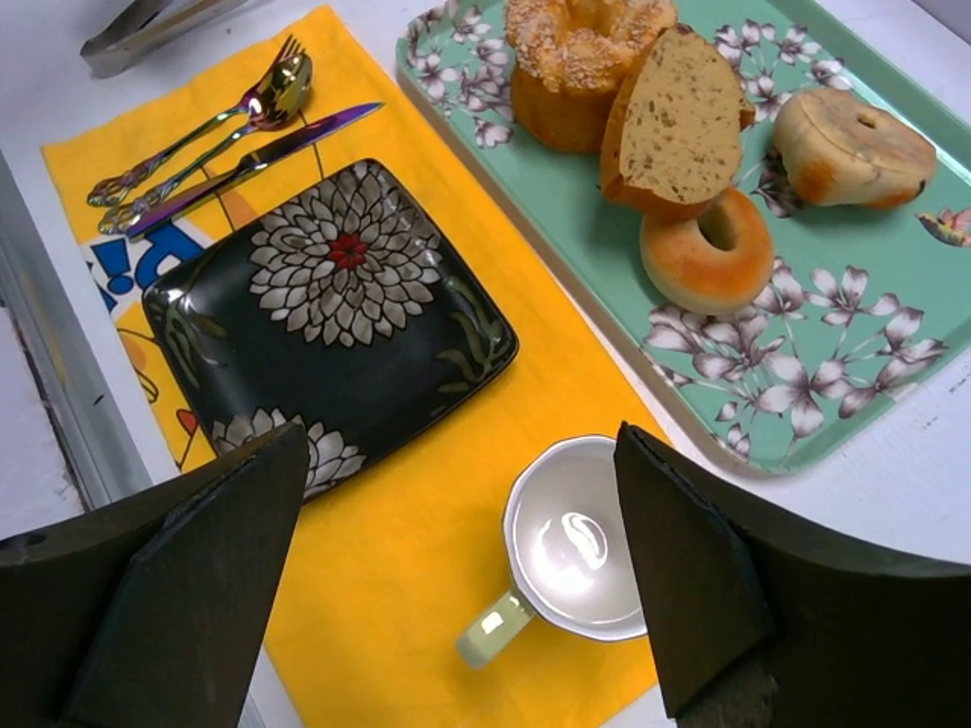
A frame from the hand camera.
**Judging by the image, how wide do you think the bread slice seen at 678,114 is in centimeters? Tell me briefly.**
Side to side, the width of the bread slice seen at 678,114 is about 8.5 cm.

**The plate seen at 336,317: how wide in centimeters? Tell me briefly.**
The real-world width of the plate seen at 336,317 is close to 19.5 cm.

